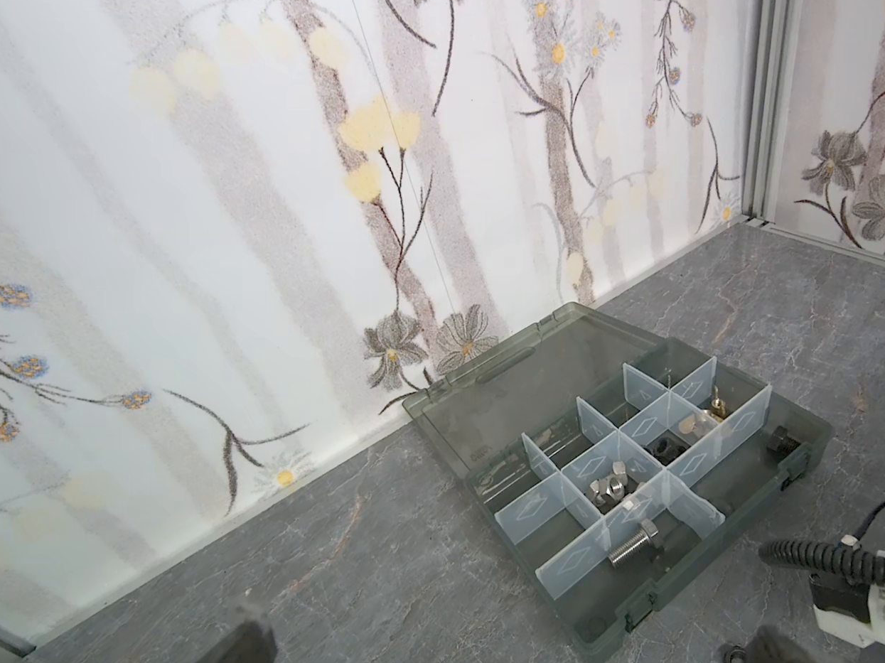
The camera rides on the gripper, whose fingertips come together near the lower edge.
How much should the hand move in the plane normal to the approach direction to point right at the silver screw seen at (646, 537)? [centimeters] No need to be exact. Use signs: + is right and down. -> [+13, +22]
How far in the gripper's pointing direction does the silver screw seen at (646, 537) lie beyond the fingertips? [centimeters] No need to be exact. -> 25
